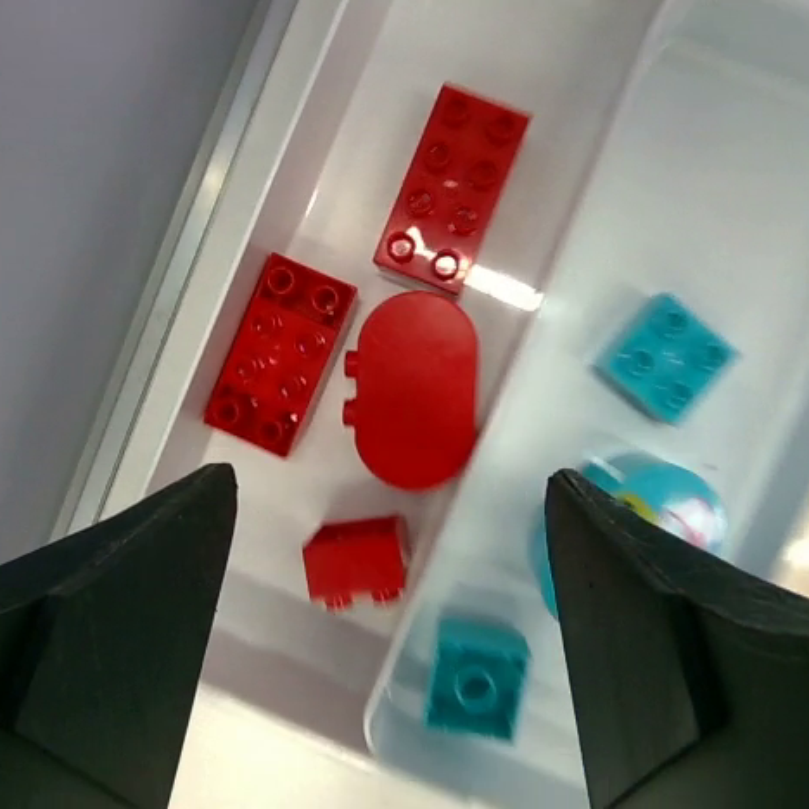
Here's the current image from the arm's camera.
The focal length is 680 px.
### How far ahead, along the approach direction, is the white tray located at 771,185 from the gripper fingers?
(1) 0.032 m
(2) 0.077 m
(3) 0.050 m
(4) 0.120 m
4

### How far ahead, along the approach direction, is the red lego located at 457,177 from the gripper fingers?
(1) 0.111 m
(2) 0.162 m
1

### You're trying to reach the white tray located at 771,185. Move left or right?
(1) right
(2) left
1

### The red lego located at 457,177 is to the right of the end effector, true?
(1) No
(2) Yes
2

